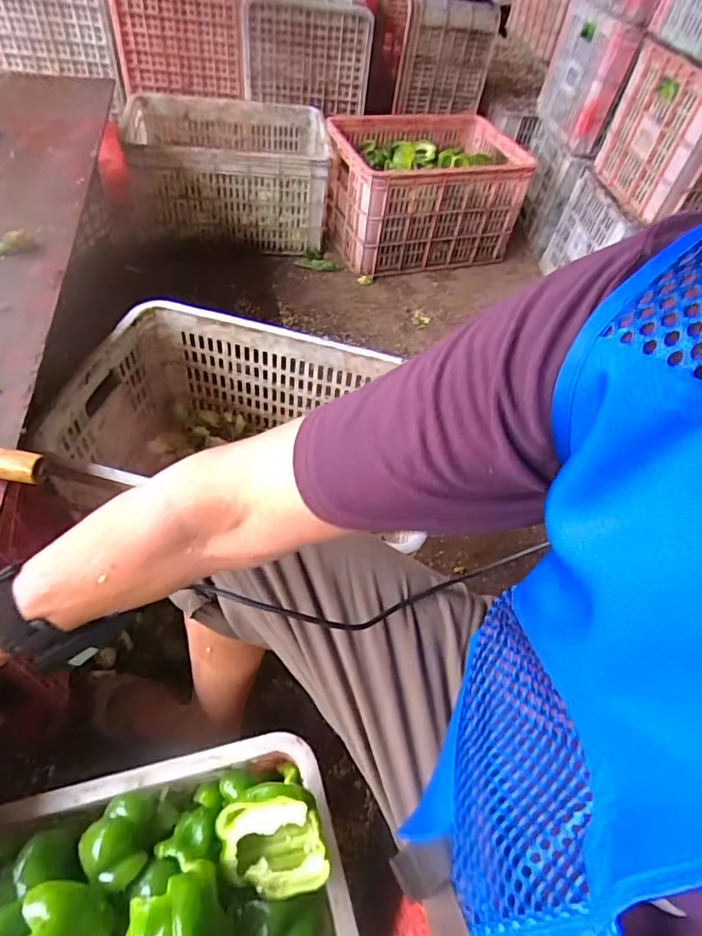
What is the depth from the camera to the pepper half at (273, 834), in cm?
42.1
